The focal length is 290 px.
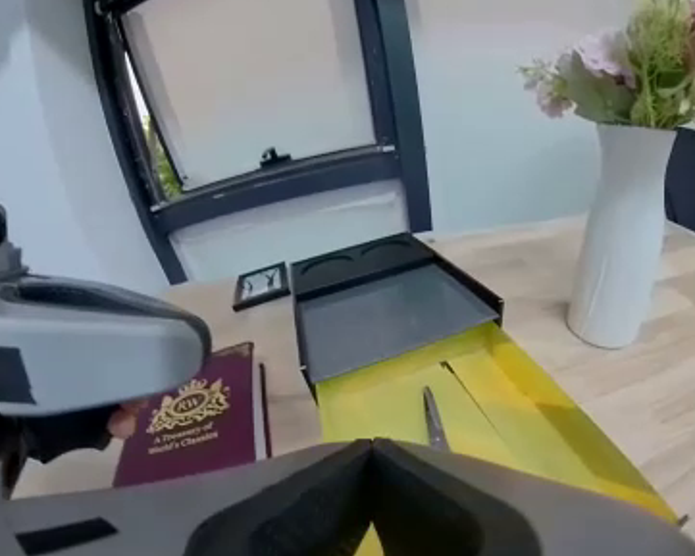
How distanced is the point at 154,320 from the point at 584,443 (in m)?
0.29

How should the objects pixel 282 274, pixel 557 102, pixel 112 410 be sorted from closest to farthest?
pixel 112 410 < pixel 557 102 < pixel 282 274

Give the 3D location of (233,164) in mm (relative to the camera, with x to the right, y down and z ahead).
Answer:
(-438, -438, 1061)

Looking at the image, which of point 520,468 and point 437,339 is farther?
point 437,339

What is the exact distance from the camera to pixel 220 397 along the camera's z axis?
0.907 ft

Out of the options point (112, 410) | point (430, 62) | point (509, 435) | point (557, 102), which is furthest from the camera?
point (430, 62)

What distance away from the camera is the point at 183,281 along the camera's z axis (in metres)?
1.08

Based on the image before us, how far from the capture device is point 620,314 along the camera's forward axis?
23.6 centimetres

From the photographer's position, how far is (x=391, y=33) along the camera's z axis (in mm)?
679

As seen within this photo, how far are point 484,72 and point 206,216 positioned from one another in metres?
1.04

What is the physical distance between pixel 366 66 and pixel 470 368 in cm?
99.0

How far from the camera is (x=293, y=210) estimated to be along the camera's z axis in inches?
39.33

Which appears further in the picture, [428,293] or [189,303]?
[189,303]

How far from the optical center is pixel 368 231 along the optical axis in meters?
1.04

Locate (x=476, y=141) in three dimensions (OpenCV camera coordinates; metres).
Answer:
(0.423, -0.465, 0.876)

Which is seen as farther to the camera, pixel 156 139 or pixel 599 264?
pixel 156 139

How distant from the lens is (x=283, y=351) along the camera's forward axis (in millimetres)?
400

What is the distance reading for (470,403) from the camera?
249mm

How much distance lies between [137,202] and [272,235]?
0.49 meters

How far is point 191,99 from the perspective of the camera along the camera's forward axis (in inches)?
36.44

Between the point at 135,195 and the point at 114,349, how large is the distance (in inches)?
42.25

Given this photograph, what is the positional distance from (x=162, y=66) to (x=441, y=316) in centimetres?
125.4

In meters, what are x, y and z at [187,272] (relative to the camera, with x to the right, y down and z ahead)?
(-0.639, -0.029, 1.099)
